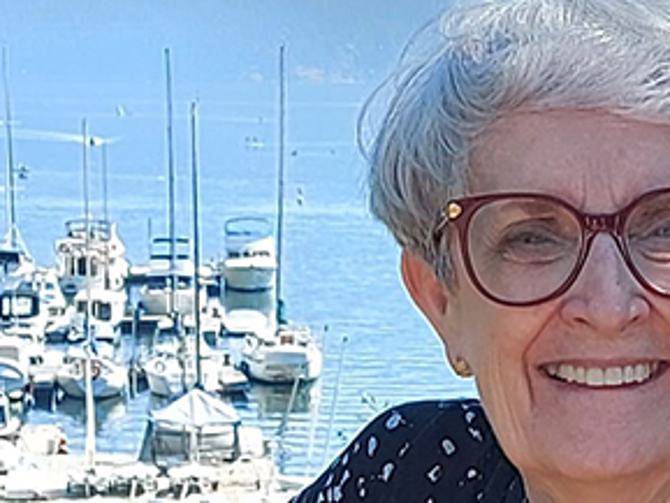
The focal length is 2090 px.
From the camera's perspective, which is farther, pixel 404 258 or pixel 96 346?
pixel 96 346

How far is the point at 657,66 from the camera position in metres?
1.25

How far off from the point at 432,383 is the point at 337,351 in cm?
460

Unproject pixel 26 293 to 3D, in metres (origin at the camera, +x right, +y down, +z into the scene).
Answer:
(-5.73, 0.78, 38.93)

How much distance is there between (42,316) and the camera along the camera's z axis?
124ft

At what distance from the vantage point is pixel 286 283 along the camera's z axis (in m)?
55.2

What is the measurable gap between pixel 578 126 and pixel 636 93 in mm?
40

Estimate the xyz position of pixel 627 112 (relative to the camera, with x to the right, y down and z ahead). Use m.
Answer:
(0.17, -0.08, 1.24)

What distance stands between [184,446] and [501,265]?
995 inches

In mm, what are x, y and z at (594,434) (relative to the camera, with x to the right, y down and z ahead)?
(157, 111, 1256)

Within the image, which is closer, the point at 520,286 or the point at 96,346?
the point at 520,286

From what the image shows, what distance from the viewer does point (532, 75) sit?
1.27m

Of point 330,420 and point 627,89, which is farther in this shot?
point 330,420

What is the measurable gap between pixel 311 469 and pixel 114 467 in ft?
9.26

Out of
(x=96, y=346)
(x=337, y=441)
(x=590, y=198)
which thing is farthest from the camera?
(x=96, y=346)

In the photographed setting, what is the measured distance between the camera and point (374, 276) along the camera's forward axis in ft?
186

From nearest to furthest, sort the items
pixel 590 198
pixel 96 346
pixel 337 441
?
1. pixel 590 198
2. pixel 337 441
3. pixel 96 346

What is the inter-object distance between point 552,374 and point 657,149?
0.50 feet

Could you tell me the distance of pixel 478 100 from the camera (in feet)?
4.22

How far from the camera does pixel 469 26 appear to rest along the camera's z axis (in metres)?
1.33

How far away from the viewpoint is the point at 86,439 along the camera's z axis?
28.8 m

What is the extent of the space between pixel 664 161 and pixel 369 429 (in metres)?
0.36

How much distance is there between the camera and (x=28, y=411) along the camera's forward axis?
105 ft
